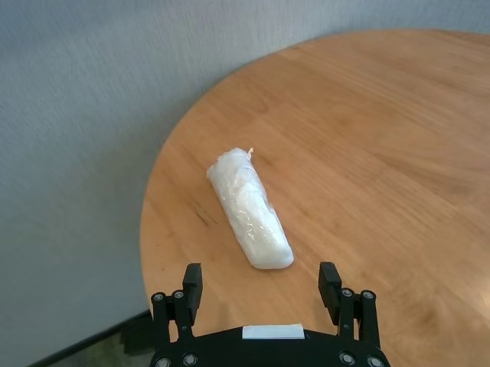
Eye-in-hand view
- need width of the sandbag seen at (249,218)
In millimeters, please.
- Around 41 millimeters.
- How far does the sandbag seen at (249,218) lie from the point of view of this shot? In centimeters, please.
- Around 26.6 centimeters.
